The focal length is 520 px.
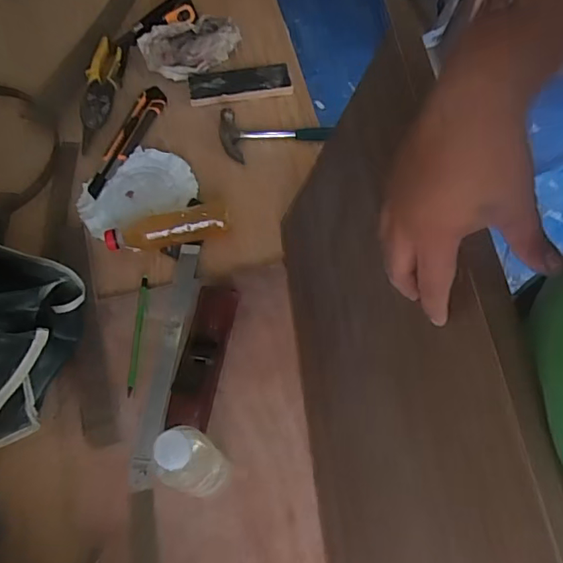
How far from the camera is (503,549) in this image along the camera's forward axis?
1.060 ft

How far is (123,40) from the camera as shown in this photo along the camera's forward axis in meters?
0.944

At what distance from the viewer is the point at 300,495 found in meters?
0.606

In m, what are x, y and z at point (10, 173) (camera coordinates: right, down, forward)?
(-0.440, -0.175, 0.839)

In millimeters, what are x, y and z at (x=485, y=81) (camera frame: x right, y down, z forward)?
(110, -108, 279)

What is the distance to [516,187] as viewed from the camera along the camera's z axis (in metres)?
0.309

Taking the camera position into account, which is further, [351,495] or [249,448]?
[249,448]

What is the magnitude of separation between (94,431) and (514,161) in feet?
1.820

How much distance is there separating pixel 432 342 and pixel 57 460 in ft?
1.580

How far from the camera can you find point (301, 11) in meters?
1.784

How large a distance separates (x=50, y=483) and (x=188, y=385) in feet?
0.669

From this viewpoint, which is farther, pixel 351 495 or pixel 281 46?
pixel 281 46

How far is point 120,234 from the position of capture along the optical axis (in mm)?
735

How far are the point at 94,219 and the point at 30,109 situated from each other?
25.2cm

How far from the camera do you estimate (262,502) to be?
23.69 inches

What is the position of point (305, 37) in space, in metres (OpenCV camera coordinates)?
(0.084, -0.844, 1.788)

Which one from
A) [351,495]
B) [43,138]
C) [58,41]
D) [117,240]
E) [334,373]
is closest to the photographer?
[351,495]

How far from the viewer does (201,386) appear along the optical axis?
619 millimetres

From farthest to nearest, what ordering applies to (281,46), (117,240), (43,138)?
(281,46) > (43,138) > (117,240)

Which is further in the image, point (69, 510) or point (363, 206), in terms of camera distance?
point (69, 510)

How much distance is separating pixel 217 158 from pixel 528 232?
0.591 meters

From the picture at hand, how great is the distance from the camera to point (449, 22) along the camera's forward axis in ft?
4.917

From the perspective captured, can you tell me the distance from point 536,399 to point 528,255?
90 millimetres
